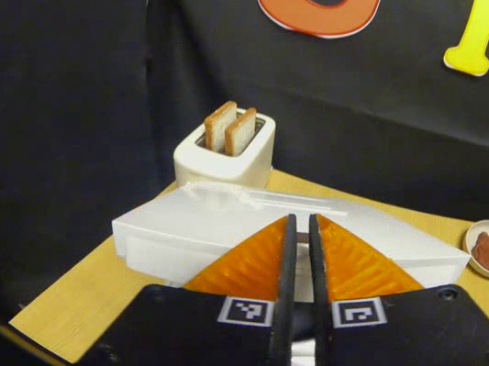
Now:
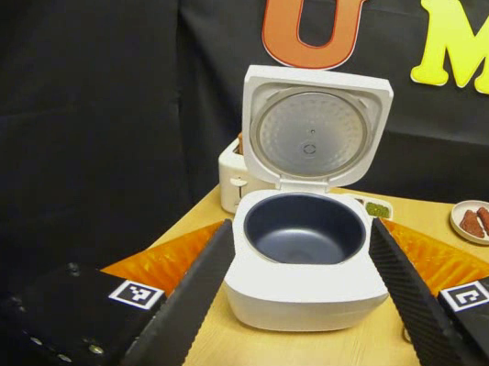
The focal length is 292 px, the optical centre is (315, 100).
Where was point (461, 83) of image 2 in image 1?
out of view
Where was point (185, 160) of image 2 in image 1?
[154, 135]
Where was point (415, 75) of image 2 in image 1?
[449, 58]
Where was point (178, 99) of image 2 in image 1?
[149, 63]
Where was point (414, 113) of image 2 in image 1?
[439, 105]
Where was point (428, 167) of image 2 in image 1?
[444, 173]
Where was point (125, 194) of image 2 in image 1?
[82, 175]
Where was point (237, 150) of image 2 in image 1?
[202, 141]
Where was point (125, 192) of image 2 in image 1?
[82, 172]
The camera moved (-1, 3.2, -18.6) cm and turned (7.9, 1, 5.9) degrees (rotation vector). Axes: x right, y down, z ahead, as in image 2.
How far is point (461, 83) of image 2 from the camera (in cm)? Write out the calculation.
Match in image 1: out of view, so can't triangulate
Estimated depth: about 75.7 cm
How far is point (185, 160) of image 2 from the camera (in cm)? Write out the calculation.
Match in image 1: (154, 135)
Lens distortion: too large to triangulate
Estimated depth: about 88.3 cm
